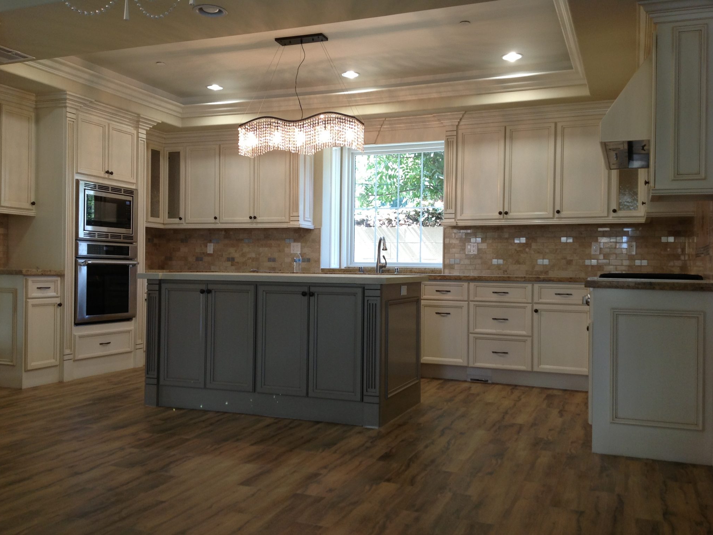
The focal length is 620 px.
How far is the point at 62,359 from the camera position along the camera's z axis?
5169 millimetres

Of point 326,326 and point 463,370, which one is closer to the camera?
point 326,326

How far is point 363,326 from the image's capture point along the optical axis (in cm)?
371

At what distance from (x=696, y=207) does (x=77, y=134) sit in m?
5.04

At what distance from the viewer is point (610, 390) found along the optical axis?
323cm

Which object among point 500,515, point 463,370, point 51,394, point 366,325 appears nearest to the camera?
point 500,515

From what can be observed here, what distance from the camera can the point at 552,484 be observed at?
9.08 ft

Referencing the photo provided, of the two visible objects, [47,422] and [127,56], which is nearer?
[47,422]

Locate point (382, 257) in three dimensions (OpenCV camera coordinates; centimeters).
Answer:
(27, -11, 642)

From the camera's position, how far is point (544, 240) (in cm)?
578

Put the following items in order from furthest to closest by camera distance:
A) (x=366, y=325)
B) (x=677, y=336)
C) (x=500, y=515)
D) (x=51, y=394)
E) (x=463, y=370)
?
(x=463, y=370)
(x=51, y=394)
(x=366, y=325)
(x=677, y=336)
(x=500, y=515)

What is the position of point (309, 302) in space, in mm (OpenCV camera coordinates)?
(-292, 220, 3857)

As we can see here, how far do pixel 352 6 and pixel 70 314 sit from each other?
11.4 feet

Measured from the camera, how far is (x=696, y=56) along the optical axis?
316 centimetres

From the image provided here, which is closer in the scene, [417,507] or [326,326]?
[417,507]

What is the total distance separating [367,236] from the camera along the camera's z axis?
6.68 meters

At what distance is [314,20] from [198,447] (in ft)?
8.22

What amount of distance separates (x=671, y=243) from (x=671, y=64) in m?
2.58

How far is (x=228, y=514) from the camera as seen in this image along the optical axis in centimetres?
237

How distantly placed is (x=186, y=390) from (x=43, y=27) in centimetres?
246

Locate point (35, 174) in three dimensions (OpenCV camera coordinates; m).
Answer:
(-2.74, -0.79, 5.31)

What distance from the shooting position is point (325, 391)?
3.80 meters

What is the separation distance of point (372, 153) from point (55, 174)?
10.0 ft
